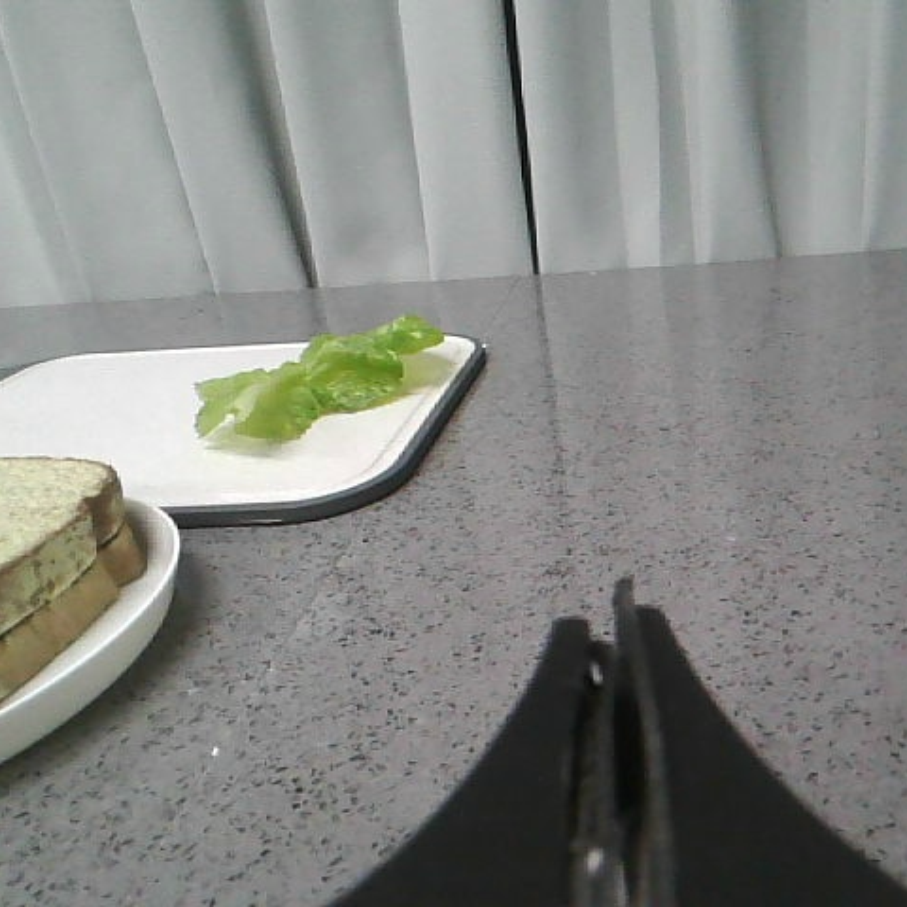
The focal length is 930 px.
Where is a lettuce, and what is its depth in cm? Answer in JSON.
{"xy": [348, 373], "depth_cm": 49.6}
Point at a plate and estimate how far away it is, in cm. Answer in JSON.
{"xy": [114, 641], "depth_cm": 27.6}
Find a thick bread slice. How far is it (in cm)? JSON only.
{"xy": [38, 637], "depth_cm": 29.6}
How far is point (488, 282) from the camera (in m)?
0.761
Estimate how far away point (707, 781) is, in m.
0.076
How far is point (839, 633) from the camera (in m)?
0.282
